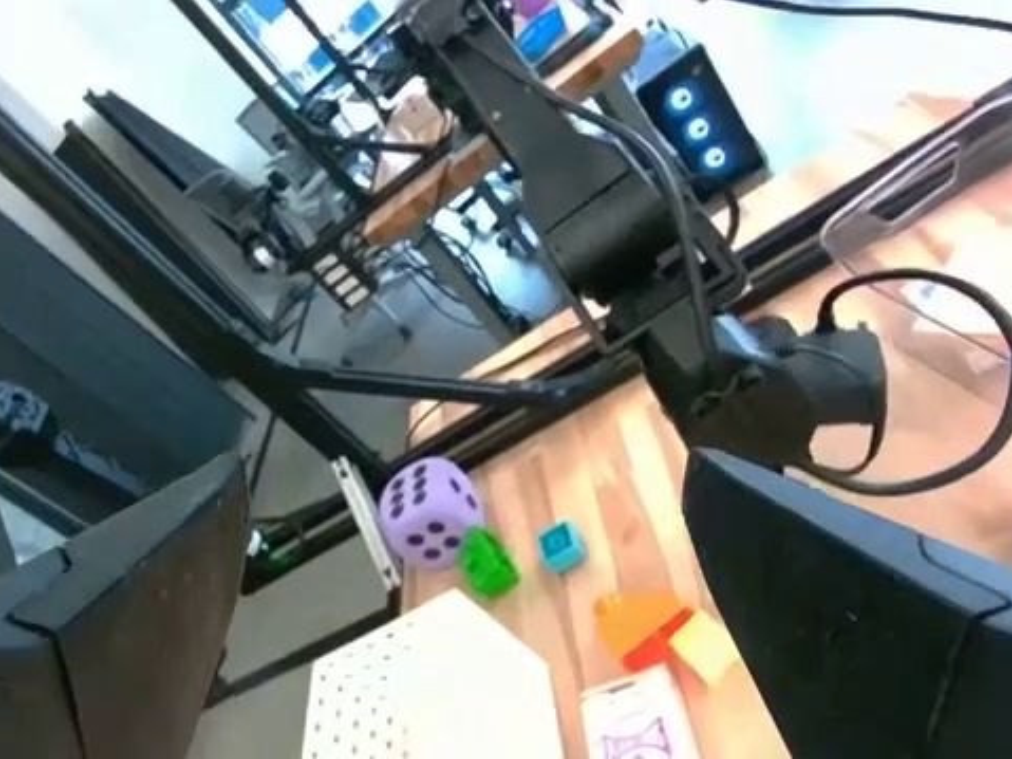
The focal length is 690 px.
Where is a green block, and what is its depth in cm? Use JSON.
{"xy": [484, 559], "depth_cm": 62.6}
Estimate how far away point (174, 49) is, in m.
3.657
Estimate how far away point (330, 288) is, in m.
1.919
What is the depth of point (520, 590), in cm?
61.1
